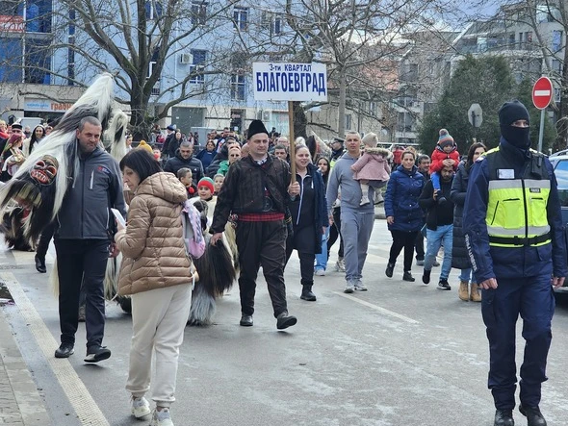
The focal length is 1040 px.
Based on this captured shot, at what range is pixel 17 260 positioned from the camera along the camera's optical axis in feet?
50.4

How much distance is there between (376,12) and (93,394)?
20.7 meters

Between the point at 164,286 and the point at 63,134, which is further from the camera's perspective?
the point at 63,134

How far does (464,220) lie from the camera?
656cm

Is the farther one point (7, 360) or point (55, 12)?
point (55, 12)

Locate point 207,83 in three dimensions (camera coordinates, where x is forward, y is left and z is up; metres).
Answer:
(35.81, 2.64, 4.48)

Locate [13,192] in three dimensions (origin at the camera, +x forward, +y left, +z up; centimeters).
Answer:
(830, 214, 16)

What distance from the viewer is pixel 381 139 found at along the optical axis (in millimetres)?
68919

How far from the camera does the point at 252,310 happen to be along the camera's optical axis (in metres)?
10.4

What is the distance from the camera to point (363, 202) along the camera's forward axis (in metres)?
13.5

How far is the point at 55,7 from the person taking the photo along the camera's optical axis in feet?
126

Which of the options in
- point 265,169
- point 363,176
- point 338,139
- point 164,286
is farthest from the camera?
point 338,139

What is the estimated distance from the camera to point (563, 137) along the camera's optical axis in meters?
34.8

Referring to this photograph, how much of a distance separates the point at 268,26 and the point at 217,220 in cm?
2114

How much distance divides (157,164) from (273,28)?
80.8 ft

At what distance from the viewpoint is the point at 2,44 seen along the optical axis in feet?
113

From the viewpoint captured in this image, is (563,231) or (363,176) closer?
(563,231)

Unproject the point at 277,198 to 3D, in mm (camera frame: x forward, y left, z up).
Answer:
(10016, 60, 139)

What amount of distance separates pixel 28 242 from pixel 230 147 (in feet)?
17.4

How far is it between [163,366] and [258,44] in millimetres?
24262

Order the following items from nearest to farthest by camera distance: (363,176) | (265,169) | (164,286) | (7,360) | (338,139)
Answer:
(164,286) < (7,360) < (265,169) < (363,176) < (338,139)

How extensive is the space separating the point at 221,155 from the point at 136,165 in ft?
54.3

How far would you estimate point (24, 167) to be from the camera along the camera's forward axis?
8330 millimetres
